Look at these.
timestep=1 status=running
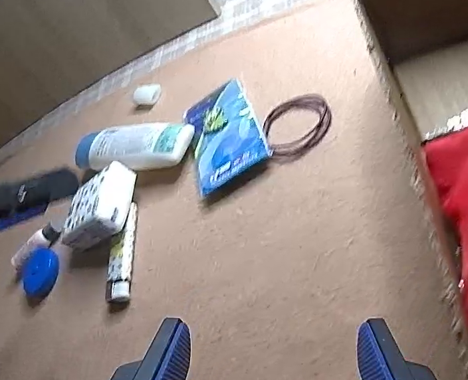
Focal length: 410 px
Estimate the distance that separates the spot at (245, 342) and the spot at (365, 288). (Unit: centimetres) It comes to 7.4 cm.
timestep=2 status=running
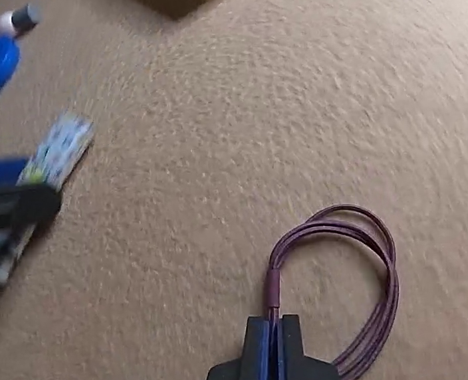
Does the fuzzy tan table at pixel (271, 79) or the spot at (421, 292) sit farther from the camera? That's the fuzzy tan table at pixel (271, 79).
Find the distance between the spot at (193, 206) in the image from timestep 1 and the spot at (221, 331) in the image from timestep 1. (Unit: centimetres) I get 9.9 cm.
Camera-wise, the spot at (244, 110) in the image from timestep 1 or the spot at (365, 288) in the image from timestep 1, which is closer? the spot at (365, 288) in the image from timestep 1
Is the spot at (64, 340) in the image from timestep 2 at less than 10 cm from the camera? No
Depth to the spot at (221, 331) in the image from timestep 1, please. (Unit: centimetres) Roughly 23.1 cm.
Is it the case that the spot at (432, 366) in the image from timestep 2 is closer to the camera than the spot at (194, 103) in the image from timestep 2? Yes
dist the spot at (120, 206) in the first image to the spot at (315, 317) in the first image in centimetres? Roughly 17.5 cm.
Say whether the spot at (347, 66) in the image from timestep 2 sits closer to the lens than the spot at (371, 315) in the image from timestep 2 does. No
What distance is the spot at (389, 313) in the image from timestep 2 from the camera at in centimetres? 11.4 cm from the camera.
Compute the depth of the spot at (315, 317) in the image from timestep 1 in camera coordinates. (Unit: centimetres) Depth: 20.5 cm.
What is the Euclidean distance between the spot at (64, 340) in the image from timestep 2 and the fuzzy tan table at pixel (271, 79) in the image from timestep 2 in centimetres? roughly 13.2 cm
